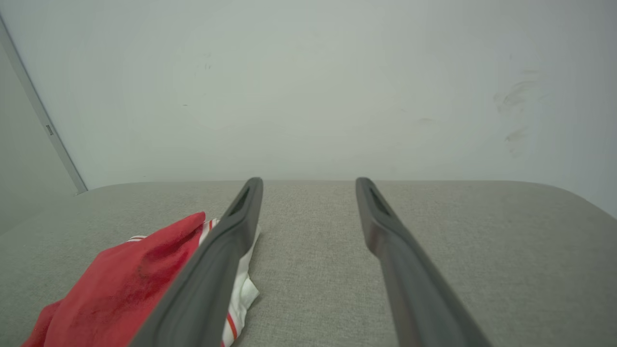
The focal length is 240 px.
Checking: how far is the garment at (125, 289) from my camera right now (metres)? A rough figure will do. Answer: Around 0.20 m.
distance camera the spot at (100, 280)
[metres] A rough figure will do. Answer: Around 0.20 m.
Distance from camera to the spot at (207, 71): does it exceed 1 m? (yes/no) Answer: No.
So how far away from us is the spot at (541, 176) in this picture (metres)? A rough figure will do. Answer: Around 0.56 m.
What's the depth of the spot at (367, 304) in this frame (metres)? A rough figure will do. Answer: Around 0.22 m.
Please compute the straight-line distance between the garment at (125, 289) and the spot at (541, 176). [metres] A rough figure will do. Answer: Around 0.84 m.
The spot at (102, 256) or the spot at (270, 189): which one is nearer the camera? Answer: The spot at (102, 256).
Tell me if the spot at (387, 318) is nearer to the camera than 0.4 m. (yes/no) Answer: Yes.
